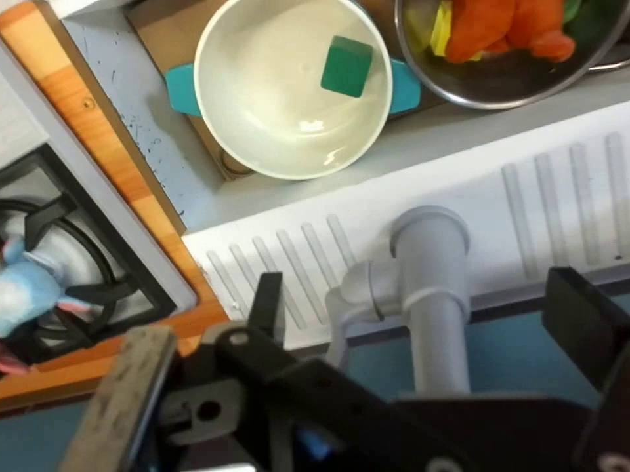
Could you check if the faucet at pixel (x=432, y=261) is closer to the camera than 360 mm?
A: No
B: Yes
B
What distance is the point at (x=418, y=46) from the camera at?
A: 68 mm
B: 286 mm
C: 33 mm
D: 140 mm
B
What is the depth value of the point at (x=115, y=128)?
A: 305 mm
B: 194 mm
A
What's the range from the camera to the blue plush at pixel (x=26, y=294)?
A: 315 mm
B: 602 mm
A
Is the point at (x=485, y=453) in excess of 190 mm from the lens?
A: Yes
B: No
B
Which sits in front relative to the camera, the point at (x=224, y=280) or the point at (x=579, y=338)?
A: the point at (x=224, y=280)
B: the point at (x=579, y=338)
B
